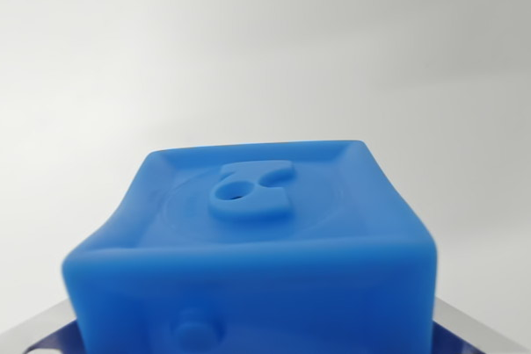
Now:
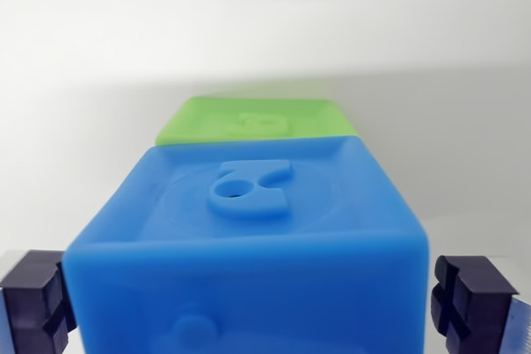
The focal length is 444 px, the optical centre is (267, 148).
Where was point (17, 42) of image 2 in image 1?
[36, 232]
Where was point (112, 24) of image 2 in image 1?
[84, 214]
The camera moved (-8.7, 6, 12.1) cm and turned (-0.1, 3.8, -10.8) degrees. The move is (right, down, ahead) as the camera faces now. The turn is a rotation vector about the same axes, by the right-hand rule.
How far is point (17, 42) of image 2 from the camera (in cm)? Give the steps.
Same point in image 1: (36, 232)
Lens distortion: small
Corrected for the turn = (36, 232) rotated by (0.1, -3.8, 10.8) degrees = (-15, 185)
Disparity in y = 185 - 42 = 143 px
Pixels from centre = 185 - 148 = 37 px
Depth = (focal length · move down - pixels from centre · move ahead) / disparity = (444 · 6 - 37 · 12.1) / 143 = (2664 - 447.7) / 143 = 2216.3 / 143 = 15.5 cm
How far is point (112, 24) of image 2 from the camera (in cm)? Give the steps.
Same point in image 1: (84, 214)
Lens distortion: small
Corrected for the turn = (84, 214) rotated by (0.1, -3.8, 10.8) degrees = (39, 176)
Disparity in y = 176 - 24 = 152 px
Pixels from centre = 176 - 148 = 28 px
Depth = (focal length · move down - pixels from centre · move ahead) / disparity = (444 · 6 - 28 · 12.1) / 152 = (2664 - 338.8) / 152 = 2325.2 / 152 = 15.3 cm
